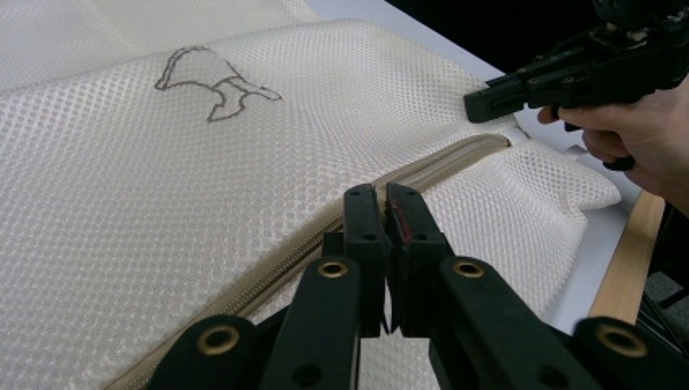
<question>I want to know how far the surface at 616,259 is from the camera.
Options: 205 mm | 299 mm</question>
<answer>299 mm</answer>
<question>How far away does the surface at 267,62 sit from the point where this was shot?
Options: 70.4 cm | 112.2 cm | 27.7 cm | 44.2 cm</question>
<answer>27.7 cm</answer>
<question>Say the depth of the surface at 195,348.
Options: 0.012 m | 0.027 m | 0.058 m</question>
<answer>0.058 m</answer>
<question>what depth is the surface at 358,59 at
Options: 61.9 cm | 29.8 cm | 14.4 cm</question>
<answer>29.8 cm</answer>
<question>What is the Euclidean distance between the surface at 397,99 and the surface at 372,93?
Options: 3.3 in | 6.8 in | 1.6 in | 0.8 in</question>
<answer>0.8 in</answer>
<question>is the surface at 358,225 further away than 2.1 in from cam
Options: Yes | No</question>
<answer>Yes</answer>
